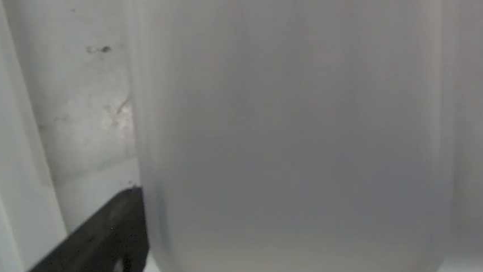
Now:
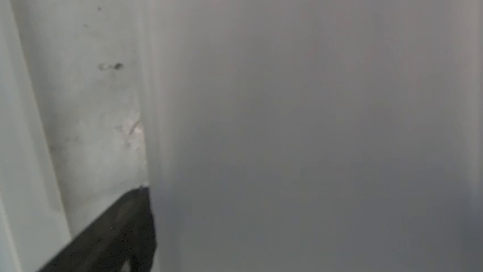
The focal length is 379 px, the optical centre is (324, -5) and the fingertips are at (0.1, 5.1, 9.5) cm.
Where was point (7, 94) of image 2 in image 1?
out of view
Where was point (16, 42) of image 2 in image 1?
[5, 26]
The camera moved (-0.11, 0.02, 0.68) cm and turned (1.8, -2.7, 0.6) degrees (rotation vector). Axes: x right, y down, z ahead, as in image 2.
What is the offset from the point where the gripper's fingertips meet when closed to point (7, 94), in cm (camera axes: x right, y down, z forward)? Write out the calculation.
Same point in image 1: out of view, so can't triangulate
Depth ~ 9.9 cm
Right of the camera ~ -8.3 cm
Down from the camera ~ 2.4 cm
Offset = (right, down, depth) - fingertips = (-8.3, 2.4, 9.9) - (0.1, 5.1, 9.5) = (-8.4, -2.7, 0.4) cm
If I closed now, would that point be between the fingertips? no
